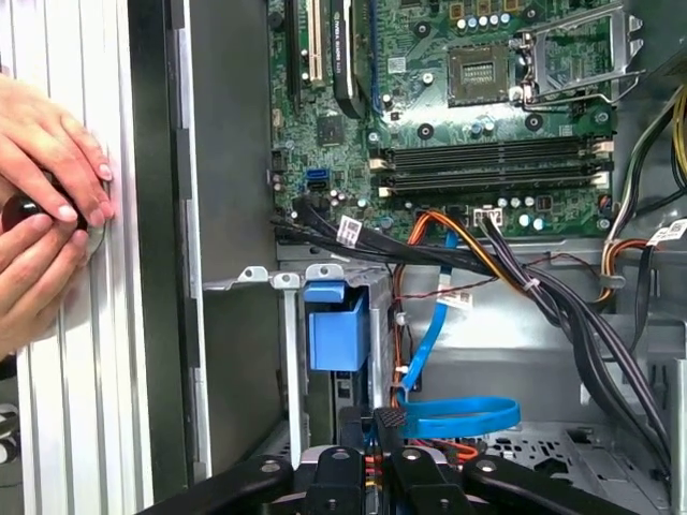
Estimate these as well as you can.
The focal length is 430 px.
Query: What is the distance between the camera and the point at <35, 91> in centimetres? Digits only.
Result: 37.9
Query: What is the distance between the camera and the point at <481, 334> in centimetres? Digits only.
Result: 33.0
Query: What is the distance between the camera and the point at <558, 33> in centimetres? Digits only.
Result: 29.2
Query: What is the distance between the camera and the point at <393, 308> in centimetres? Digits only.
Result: 26.5
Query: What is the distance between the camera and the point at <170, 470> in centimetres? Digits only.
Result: 19.2
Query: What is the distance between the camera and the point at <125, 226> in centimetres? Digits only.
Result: 39.8
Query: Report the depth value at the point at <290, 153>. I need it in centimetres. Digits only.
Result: 33.8
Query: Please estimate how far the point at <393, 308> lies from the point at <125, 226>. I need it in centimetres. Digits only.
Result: 27.8
